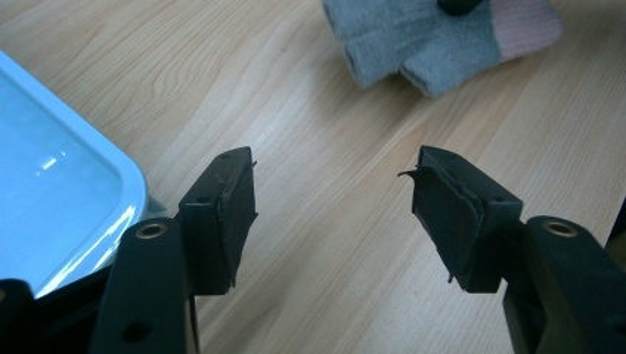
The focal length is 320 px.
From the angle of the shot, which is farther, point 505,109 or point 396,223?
point 505,109

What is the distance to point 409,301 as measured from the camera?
168 mm

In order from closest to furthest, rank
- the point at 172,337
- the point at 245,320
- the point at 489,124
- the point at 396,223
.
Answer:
the point at 172,337
the point at 245,320
the point at 396,223
the point at 489,124

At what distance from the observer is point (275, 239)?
179mm

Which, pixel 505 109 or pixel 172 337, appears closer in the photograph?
pixel 172 337

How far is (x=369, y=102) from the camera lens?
0.216 meters

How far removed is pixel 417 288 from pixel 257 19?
0.711 feet

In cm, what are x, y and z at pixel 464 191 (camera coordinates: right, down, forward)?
(3.8, 0.3, 8.1)

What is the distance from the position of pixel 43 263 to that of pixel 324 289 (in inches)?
5.98

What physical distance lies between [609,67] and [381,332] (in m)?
0.251

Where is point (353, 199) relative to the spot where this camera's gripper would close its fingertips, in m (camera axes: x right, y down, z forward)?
(0.014, 0.011, 0.077)

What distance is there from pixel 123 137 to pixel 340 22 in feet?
0.492

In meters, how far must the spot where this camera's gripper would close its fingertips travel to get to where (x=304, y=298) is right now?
0.084

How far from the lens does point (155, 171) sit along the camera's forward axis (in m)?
0.193

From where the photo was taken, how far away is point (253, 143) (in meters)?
0.202

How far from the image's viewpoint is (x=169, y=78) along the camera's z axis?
0.220 meters

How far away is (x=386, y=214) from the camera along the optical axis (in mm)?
186

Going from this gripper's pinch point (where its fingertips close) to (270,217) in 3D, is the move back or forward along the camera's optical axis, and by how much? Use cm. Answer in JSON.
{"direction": "forward", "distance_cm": 7.2}

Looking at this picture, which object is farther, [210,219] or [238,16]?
[238,16]

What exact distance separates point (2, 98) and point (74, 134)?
0.538ft

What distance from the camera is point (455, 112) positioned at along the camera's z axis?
8.43 inches

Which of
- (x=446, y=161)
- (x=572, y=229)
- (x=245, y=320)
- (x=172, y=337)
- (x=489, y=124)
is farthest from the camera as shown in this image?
(x=489, y=124)

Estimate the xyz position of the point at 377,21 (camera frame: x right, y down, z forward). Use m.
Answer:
(0.036, -0.087, 0.178)

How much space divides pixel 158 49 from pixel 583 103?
302mm

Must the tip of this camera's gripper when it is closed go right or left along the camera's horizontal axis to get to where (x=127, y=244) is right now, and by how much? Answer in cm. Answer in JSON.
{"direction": "left", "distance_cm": 5.0}

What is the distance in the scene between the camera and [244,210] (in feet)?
0.306

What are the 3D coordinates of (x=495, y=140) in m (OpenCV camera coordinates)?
(0.118, -0.024, 0.207)
